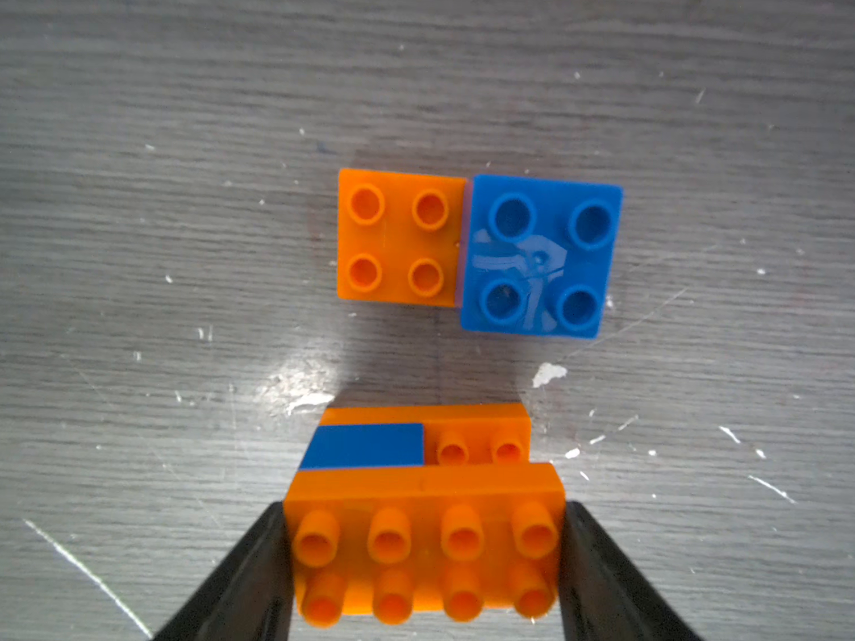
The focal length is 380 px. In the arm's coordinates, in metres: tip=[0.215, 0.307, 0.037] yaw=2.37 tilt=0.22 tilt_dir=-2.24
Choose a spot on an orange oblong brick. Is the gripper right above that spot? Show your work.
Orange oblong brick: pixel (428, 550)
Going straight down, the gripper lands at: (438, 519)
Error right in the picture ≈ -0.001 m
Error up in the picture ≈ 0.001 m
Picture right, in the arm's axes = (cos(yaw), sin(yaw)) = (cos(2.37), sin(2.37)) = (-0.717, 0.697)
Picture up, in the arm's axes = (-sin(yaw), cos(yaw)) = (-0.697, -0.717)
Move = error right × picture right + error up × picture up = -0.001 × (-0.717, 0.697) + 0.001 × (-0.697, -0.717) = (0.000, -0.001) m
Goal = tip + move = (0.215, 0.307) + (0.000, -0.001) = (0.215, 0.306) m
Distance to move = √(0.000² + (-0.001)²) = 0.001 m
Lined up (within 0.02 m)? 0.001 < 0.02, so yes
